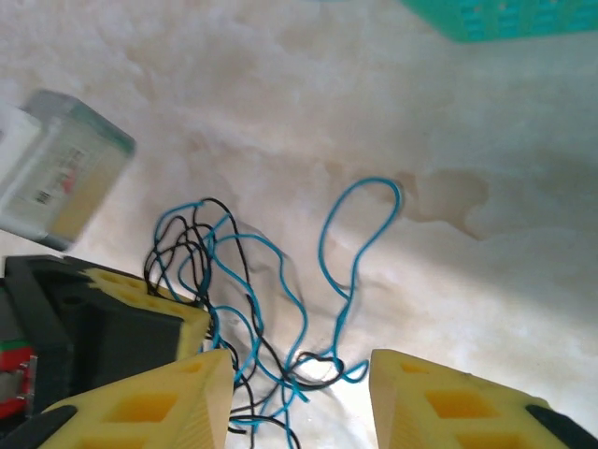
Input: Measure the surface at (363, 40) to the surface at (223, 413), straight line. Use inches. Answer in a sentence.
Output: The straight-line distance between the surface at (363, 40) and the surface at (223, 413) is 6.8 inches.
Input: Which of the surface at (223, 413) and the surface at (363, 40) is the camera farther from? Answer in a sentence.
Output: In this photo, of the surface at (223, 413) and the surface at (363, 40), the more distant one is the surface at (363, 40).
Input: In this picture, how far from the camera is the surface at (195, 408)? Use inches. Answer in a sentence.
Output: Along the camera's viewing axis, the surface at (195, 408) is 2.6 inches out.
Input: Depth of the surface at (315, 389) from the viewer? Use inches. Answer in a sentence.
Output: The surface at (315, 389) lies at roughly 7.2 inches from the camera.
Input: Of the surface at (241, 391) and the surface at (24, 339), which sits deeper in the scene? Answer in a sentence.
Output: Of the two, the surface at (241, 391) and the surface at (24, 339), the farther is the surface at (241, 391).
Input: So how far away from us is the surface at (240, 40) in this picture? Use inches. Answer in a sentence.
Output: Relative to the camera, the surface at (240, 40) sits at a depth of 8.4 inches.
